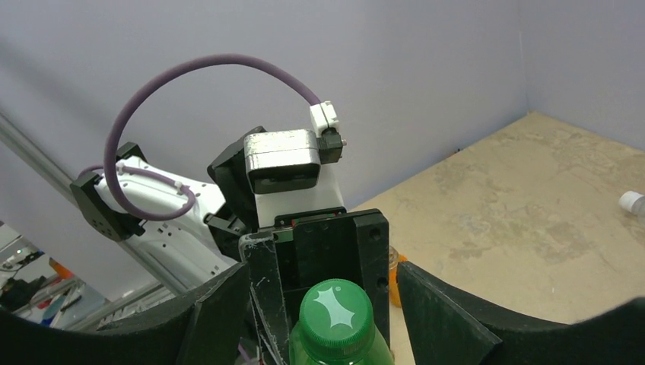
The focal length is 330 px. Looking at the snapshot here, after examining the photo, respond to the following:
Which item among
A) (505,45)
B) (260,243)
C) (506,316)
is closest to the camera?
(506,316)

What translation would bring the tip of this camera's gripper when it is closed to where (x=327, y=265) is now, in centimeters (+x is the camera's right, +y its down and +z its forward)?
(0.2, 1.7, 7.9)

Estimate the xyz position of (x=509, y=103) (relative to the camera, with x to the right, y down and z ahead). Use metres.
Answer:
(0.468, -0.214, 0.847)

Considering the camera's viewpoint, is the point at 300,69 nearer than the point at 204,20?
No

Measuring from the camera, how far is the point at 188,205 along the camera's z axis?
0.38 m

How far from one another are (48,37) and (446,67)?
79.4cm

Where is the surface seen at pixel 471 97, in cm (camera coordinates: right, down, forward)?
(35.7, -22.1, 81.6)

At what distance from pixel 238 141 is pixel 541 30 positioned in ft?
2.43

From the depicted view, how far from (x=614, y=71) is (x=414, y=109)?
14.80 inches

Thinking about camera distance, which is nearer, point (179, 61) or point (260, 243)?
point (260, 243)

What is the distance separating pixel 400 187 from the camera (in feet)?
2.78

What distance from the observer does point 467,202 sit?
0.71 m

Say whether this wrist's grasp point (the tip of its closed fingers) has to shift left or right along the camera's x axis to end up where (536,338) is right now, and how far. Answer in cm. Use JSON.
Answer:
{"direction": "right", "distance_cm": 3.4}

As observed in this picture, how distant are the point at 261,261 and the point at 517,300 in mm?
472

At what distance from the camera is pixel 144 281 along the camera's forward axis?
3.295 feet

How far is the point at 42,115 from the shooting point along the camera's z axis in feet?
2.08

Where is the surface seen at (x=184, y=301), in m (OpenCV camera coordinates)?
(-0.040, 0.032, 0.090)

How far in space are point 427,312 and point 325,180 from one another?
0.437 feet

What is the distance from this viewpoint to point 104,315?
40.83 inches

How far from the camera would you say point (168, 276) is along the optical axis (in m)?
0.83

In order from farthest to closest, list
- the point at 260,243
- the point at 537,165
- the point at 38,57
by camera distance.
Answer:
1. the point at 537,165
2. the point at 38,57
3. the point at 260,243

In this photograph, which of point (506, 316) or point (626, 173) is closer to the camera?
point (506, 316)

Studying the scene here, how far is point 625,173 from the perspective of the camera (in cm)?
59.3

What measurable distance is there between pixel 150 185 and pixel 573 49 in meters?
0.80

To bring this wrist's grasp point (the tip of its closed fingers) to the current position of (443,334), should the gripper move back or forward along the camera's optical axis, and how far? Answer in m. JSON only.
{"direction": "back", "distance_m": 0.058}

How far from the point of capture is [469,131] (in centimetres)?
86.1

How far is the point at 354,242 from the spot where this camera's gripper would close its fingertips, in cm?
7.9
